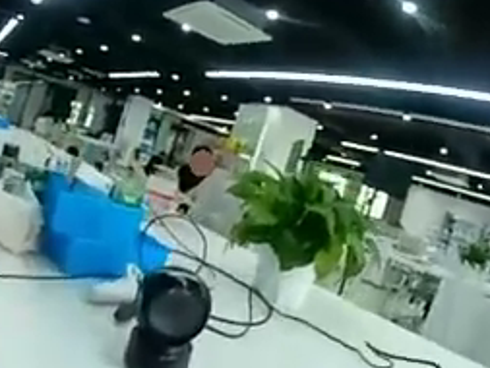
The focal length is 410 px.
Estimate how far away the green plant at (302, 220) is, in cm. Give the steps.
Real span ~ 27.4 cm
Edges: (241, 220), (367, 220)
Span in pixels = 367 - 241 = 126 px
Depth = focal length * real span / span in pixels = 410 * 27.4 / 126 = 89.2 cm
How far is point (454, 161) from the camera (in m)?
4.794
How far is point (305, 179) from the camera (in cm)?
89.8
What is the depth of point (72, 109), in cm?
537.1
